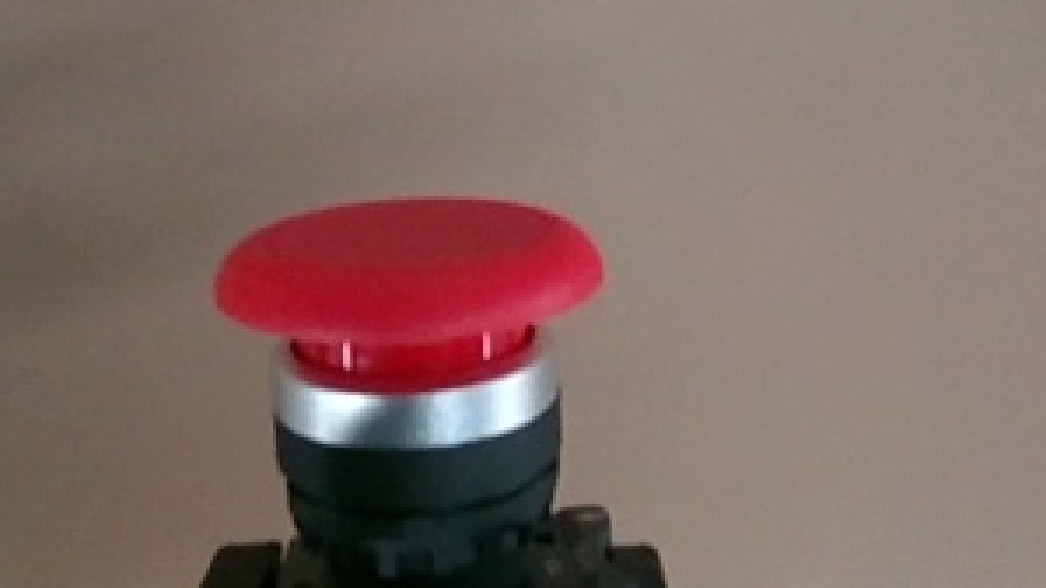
Can you tell how far the red-capped button at x=404, y=288 is from the camera?
5.2 inches
Before I go further, how long is the red-capped button at x=404, y=288?
1.5 inches
